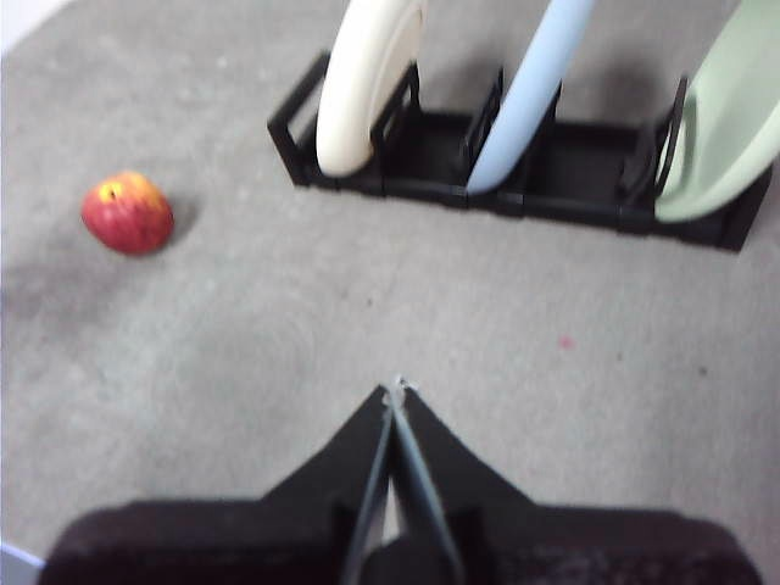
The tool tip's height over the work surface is 24.6 centimetres.
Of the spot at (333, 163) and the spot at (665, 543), the spot at (665, 543) is higher.
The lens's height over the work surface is 36.8 centimetres.
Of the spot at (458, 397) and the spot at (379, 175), the spot at (379, 175) is higher.
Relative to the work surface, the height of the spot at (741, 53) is 9.2 centimetres.
